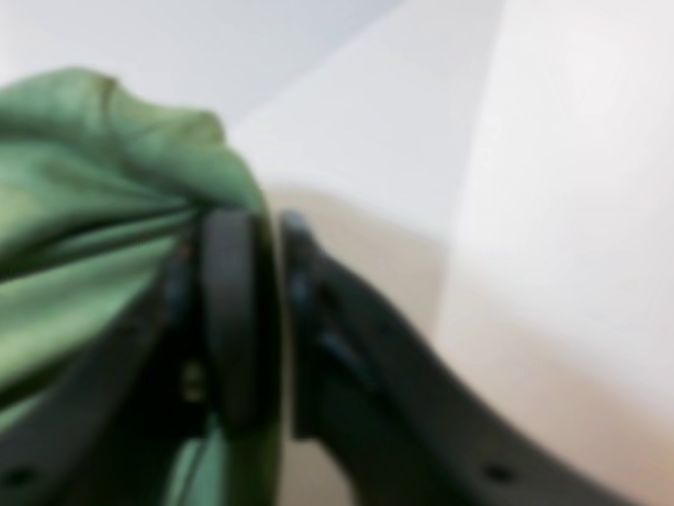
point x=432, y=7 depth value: 19 centimetres
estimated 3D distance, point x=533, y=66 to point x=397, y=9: 5 centimetres
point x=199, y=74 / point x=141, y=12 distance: 3 centimetres
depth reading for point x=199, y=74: 17 centimetres
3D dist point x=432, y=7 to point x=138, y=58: 10 centimetres
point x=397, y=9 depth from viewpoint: 19 centimetres
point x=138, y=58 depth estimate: 17 centimetres
